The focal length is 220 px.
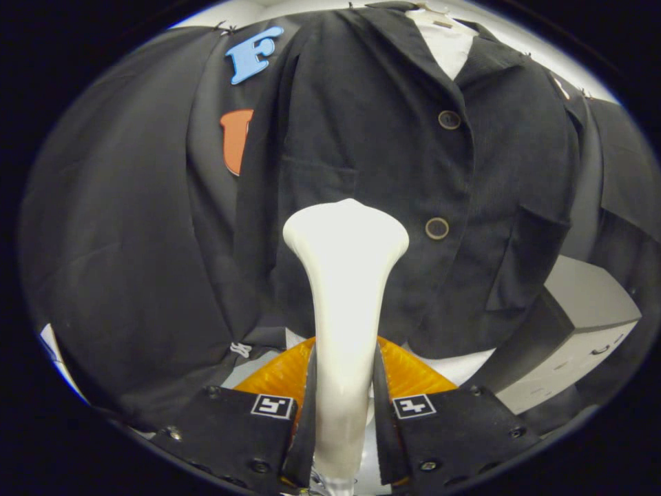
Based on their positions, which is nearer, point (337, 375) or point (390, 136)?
point (337, 375)

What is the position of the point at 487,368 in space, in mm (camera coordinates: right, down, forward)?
(262, 240, 250)

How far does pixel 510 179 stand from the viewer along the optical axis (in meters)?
0.141

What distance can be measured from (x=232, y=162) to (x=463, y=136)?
69.9 centimetres

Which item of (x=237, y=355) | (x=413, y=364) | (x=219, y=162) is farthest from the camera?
(x=237, y=355)

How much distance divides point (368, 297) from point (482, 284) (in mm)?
144

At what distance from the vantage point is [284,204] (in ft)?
0.661

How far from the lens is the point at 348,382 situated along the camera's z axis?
9.3 cm

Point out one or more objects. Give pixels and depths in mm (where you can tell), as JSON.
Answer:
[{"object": "white steamer", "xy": [346, 275], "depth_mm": 122}, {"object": "jacket", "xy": [384, 173]}, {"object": "black cloth wall", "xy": [129, 227]}, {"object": "white cabinet", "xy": [584, 324]}]

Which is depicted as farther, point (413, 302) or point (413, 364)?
point (413, 302)

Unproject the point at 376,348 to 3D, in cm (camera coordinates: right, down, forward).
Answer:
(2.5, 6.6, 11.3)

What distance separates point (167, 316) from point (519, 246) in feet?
3.702

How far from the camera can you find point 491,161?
0.142m

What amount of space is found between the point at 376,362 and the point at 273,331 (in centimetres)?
128.8

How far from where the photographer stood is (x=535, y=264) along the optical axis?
6.71 inches

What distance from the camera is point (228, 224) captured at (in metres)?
0.745

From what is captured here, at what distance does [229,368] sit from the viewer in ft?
3.338

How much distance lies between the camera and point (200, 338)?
91.4cm
